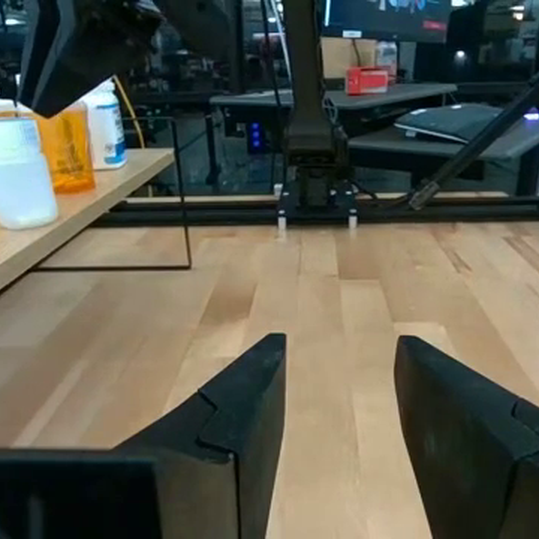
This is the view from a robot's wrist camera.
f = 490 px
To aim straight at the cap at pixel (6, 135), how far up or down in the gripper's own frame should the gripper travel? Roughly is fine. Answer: up 4 centimetres
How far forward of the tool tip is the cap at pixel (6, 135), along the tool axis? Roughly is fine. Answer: 19 centimetres
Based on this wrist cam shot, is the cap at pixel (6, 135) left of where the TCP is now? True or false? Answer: true
